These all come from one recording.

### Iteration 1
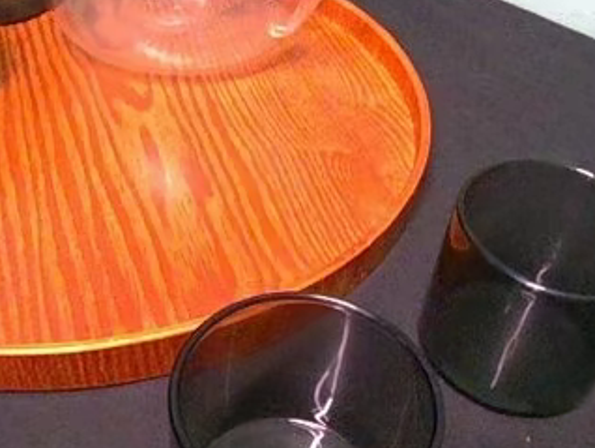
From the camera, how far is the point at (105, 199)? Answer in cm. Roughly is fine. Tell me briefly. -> Approximately 30 centimeters.
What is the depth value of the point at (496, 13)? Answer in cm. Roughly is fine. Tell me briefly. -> It's roughly 48 centimeters from the lens.
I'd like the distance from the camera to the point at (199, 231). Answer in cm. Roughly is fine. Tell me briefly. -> Looks like 29 centimeters.
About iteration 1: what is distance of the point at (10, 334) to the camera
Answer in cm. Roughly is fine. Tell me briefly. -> Roughly 25 centimeters from the viewpoint.

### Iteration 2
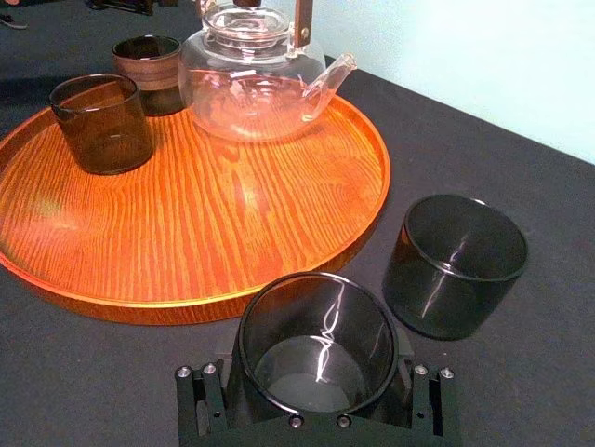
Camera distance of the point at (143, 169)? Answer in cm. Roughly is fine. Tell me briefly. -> 32 centimeters from the camera.
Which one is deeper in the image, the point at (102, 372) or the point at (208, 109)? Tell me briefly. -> My answer is the point at (208, 109).
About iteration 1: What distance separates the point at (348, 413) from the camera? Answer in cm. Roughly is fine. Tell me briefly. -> Close to 22 centimeters.
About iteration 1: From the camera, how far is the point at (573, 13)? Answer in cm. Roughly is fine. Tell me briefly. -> 48 centimeters.
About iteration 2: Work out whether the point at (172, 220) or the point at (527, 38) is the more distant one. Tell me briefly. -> The farther one is the point at (527, 38).
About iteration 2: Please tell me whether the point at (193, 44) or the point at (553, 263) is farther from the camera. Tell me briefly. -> Probably the point at (193, 44).
